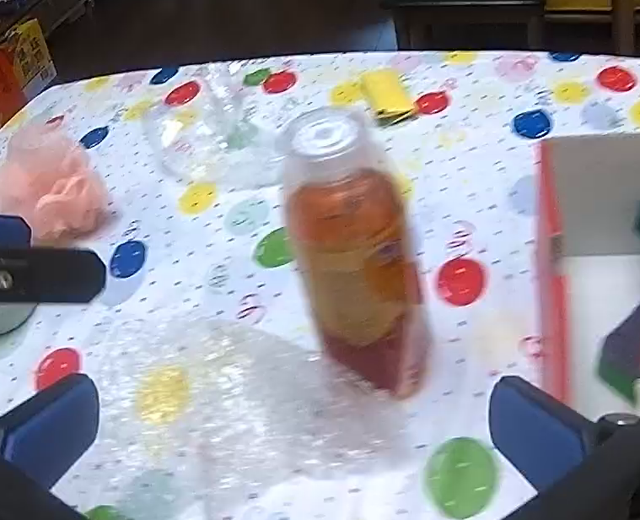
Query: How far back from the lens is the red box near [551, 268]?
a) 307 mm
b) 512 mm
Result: a
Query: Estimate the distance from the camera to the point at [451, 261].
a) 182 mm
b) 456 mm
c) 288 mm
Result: b
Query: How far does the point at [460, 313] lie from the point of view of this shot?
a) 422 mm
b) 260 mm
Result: a
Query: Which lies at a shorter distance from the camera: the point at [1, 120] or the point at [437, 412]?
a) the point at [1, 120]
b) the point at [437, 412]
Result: b
